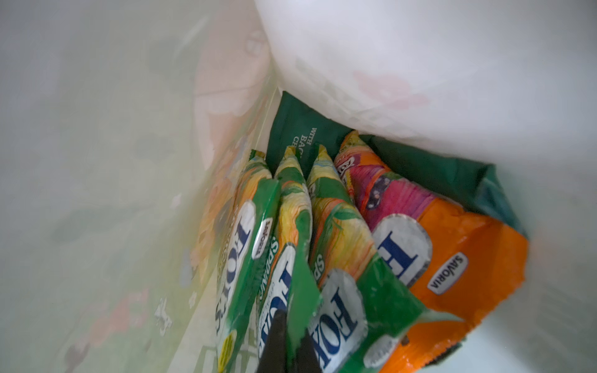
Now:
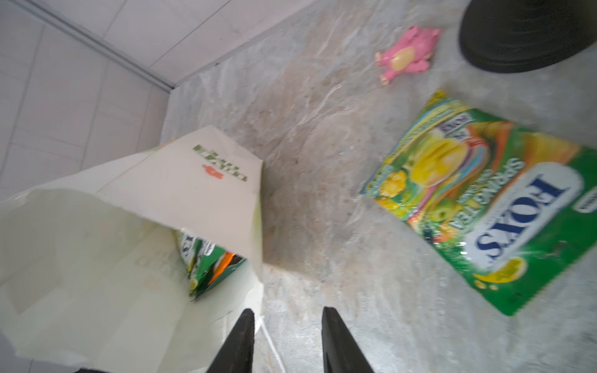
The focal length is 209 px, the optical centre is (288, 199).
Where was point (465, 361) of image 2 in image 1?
out of view
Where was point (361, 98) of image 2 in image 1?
out of view
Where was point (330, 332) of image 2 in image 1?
on the gripper
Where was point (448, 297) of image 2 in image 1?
out of view
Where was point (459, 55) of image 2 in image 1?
out of view
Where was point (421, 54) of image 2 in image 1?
out of view
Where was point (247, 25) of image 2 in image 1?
out of view
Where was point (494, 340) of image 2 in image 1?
out of view
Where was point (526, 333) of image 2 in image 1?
out of view
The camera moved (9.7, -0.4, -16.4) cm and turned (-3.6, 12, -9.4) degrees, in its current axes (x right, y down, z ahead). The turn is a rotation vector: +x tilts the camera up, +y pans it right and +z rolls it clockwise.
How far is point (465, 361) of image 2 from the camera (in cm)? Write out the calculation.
Match in image 1: out of view, so can't triangulate
Estimated depth ≈ 19.2 cm
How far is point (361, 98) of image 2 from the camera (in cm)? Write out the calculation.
Match in image 1: out of view, so can't triangulate
Estimated depth ≈ 30.0 cm
